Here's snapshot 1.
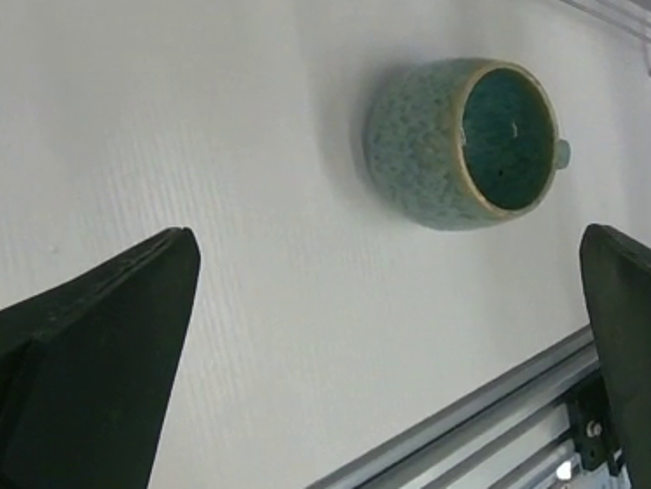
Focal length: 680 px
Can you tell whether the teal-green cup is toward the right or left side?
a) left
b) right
b) right
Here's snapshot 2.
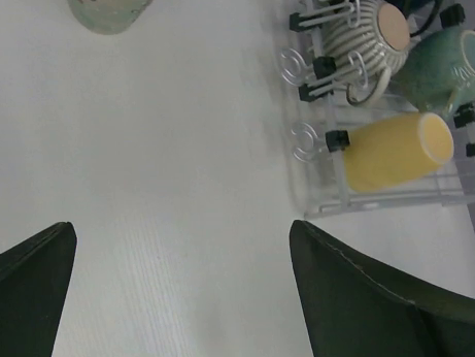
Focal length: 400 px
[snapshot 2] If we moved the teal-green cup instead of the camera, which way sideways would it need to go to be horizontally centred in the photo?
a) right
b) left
b) left
